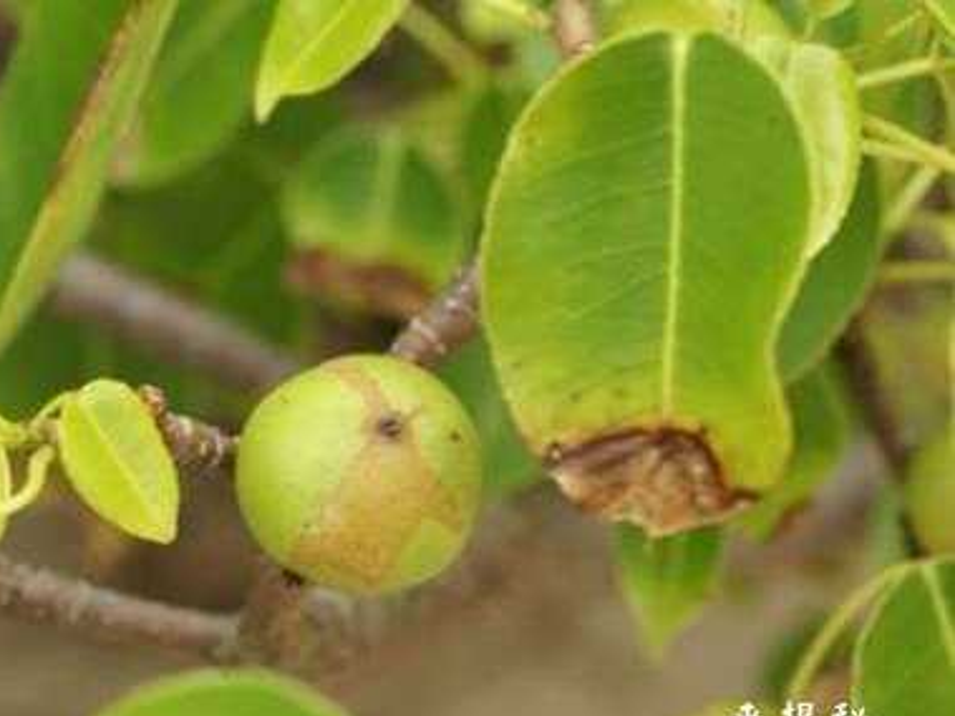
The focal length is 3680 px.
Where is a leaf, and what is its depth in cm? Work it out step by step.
Position in the image: (648, 276)
Endpoints: (643, 523), (653, 34)
Span in pixels = √((653 − 643)² + (523 − 34)²) = 489 px
Real span ≈ 6.2 cm
Depth = focal length × real span / span in pixels = 3680 × 6.2 / 489 = 46.7 cm
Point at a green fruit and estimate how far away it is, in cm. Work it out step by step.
Position in the image: (361, 475)
Endpoints: (238, 460), (477, 487)
Span in pixels = √((477 − 238)² + (487 − 460)²) = 241 px
Real span ≈ 3.1 cm
Depth = focal length × real span / span in pixels = 3680 × 3.1 / 241 = 47.3 cm
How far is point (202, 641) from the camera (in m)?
0.563
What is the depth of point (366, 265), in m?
0.670
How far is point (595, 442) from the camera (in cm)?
47.6
